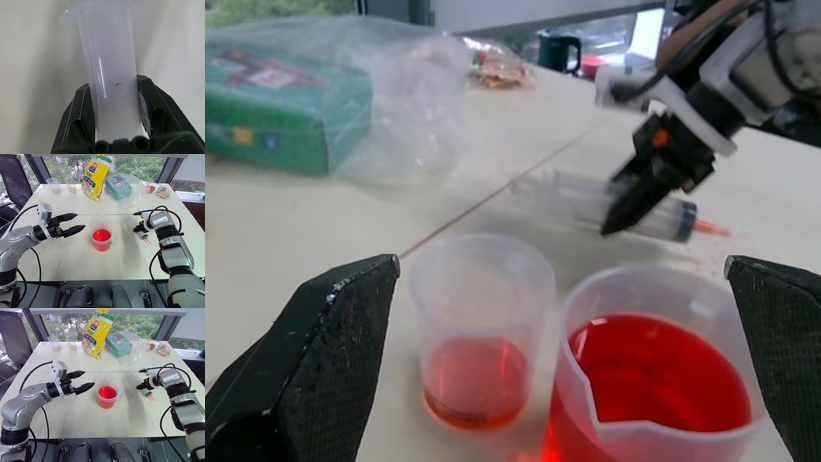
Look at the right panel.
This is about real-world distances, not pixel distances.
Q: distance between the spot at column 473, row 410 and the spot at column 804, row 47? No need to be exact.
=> Approximately 28 cm.
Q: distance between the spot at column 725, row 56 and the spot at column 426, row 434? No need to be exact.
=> Approximately 30 cm.
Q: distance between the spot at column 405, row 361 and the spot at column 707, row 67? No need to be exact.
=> Approximately 28 cm.
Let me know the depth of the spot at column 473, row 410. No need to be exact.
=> Roughly 25 cm.
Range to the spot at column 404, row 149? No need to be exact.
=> Maybe 48 cm.
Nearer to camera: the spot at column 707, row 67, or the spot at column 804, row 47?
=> It looks like the spot at column 804, row 47 is nearer.
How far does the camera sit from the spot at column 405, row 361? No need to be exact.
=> That's 29 cm.
